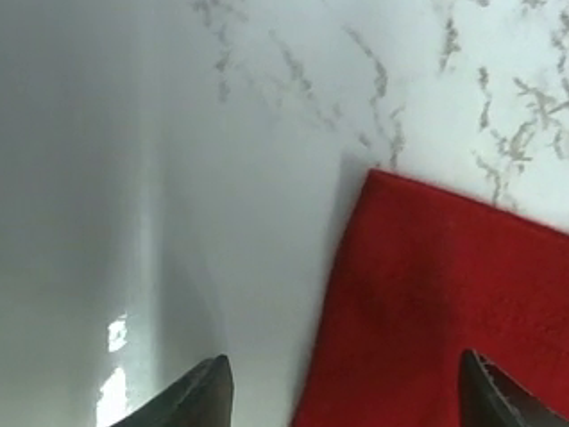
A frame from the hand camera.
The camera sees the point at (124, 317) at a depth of 15.1 cm.
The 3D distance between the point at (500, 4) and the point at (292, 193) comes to 5.7 cm.
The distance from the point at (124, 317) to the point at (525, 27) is 10.3 cm.
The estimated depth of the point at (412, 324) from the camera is 15.3 cm.
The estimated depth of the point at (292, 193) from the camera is 14.8 cm.
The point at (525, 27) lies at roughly 14.3 cm from the camera.
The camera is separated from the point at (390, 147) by 14.7 cm.
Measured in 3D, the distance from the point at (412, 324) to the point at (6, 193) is 8.8 cm.
